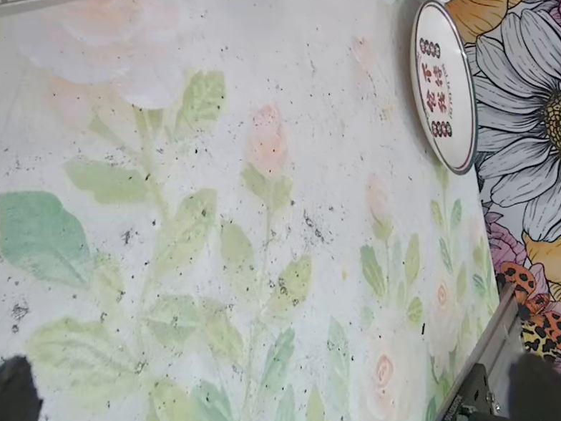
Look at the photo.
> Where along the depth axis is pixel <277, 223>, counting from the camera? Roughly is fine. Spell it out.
Thirty-four centimetres
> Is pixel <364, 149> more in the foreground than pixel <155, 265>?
No
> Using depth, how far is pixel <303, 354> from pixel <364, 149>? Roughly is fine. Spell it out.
Eighteen centimetres
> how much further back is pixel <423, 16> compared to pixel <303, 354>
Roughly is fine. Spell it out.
Twenty centimetres
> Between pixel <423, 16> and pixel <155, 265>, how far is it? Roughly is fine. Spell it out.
Forty-five centimetres
